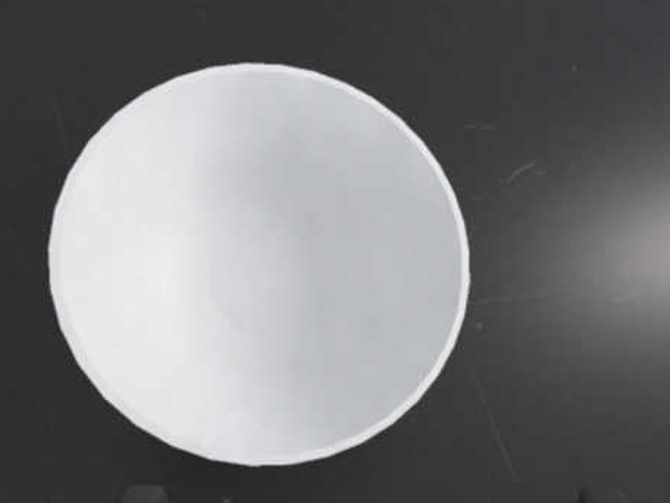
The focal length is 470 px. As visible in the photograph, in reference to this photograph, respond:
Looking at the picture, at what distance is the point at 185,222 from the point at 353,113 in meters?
0.087

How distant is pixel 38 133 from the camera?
221 millimetres

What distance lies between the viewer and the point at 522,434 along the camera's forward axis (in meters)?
0.230

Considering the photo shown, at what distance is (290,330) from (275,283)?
23 mm

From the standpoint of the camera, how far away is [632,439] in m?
0.241

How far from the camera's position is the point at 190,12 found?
0.248 meters

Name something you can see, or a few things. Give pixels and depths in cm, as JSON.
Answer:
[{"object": "bowl", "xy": [259, 264], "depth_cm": 22.1}]

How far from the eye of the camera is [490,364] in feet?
0.773

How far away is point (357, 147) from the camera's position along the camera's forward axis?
0.699 ft

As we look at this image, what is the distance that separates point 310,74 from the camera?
190 mm

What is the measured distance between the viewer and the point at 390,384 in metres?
0.186

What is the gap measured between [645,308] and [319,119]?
220 mm

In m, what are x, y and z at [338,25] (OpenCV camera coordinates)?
(0.003, -0.122, 0.263)

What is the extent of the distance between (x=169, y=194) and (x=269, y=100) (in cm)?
5.7

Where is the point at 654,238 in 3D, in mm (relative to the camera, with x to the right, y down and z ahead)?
(200, -8, 275)
